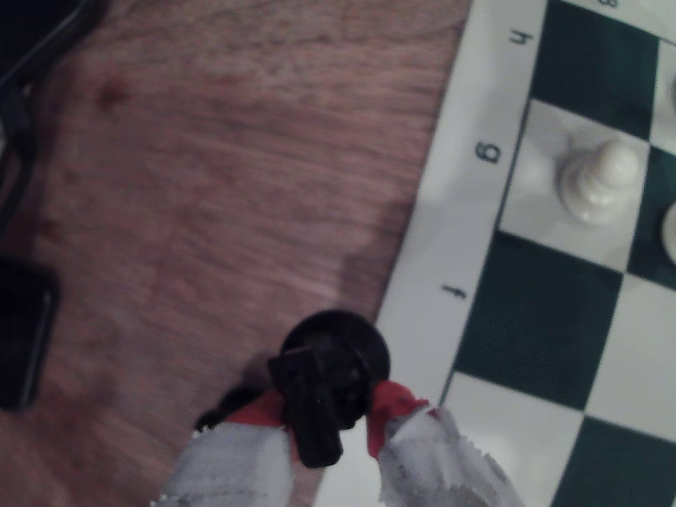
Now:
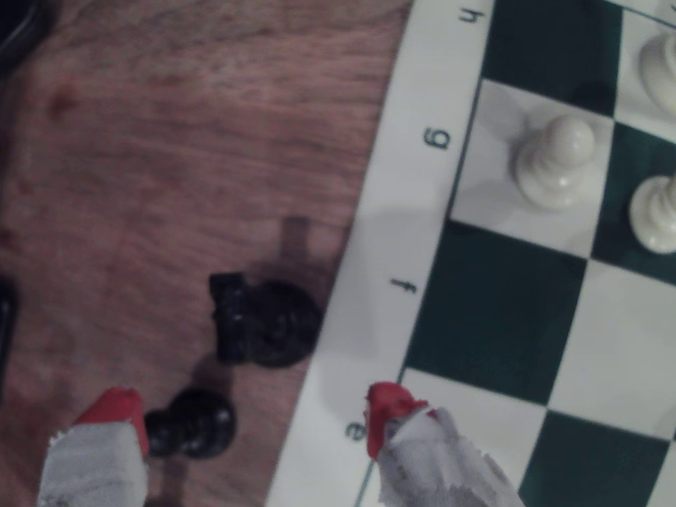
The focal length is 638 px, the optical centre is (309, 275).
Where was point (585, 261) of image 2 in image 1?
[621, 275]
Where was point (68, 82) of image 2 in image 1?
[119, 75]
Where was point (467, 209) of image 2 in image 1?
[515, 221]
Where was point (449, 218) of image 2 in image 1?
[498, 229]
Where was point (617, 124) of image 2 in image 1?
[652, 148]
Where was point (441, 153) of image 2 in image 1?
[491, 166]
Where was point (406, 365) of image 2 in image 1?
[455, 369]
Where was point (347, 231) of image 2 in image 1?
[401, 237]
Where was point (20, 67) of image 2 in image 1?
[66, 57]
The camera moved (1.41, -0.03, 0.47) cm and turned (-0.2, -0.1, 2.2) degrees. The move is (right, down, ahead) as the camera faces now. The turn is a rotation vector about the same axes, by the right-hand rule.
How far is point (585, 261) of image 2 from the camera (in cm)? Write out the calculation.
In image 1: (621, 275)
Lens distortion: too large to triangulate
Depth by eye ≈ 14.2 cm
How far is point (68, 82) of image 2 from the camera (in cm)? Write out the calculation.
In image 1: (119, 75)
Lens distortion: too large to triangulate
Depth by eye ≈ 18.3 cm
